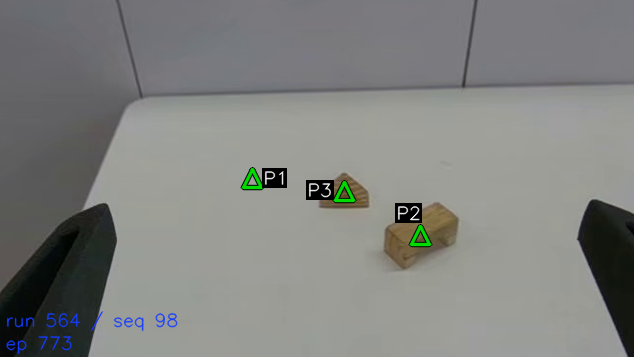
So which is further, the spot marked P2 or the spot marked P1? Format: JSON {"estimate": "spot marked P1"}
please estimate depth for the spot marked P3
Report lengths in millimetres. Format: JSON {"estimate_mm": 601}
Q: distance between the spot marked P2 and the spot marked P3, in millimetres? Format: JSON {"estimate_mm": 104}
